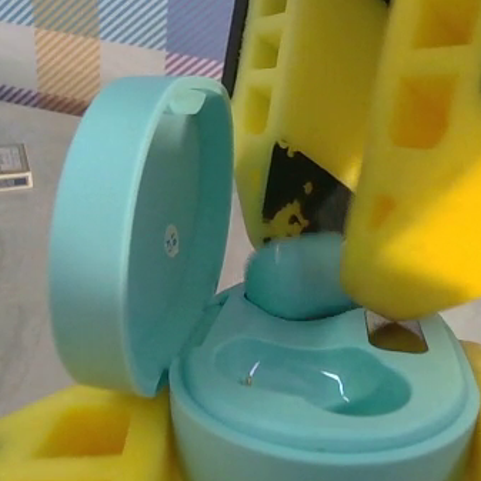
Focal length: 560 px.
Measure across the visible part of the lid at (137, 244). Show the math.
Physical span ≈ 3.4 cm
Edge pixels: (115, 389), (163, 77)
Apparent span = sqrt((163 - 115)^2 + (389 - 77)^2) = 316 px
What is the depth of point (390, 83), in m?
0.078
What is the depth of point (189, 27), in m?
0.700
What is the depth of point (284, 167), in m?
0.099
